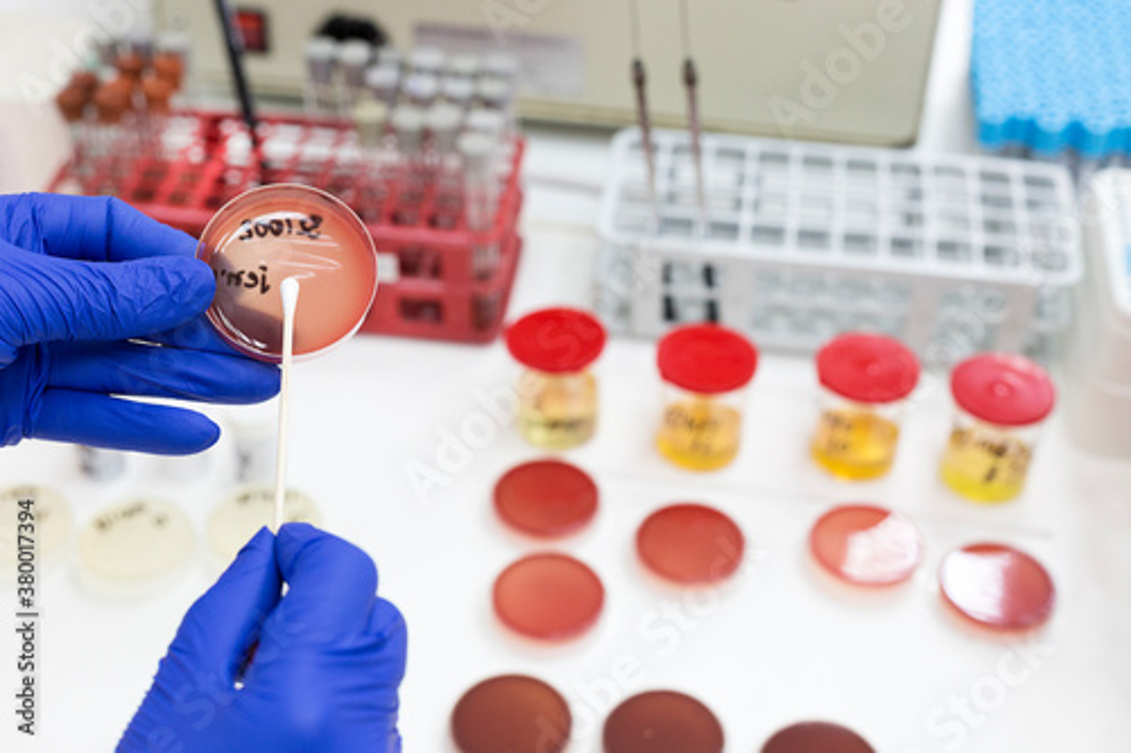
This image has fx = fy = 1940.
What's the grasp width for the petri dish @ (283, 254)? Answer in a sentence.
I'd say 3.4in.
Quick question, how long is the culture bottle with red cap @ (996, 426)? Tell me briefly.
About 3.4in, I think.
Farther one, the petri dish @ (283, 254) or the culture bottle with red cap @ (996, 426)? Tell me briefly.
The culture bottle with red cap, by depth.
